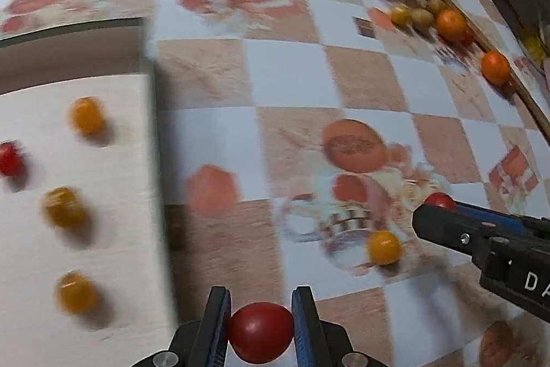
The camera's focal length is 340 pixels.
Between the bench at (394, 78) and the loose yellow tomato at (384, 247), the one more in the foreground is the loose yellow tomato.
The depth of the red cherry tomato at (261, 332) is 4 inches.
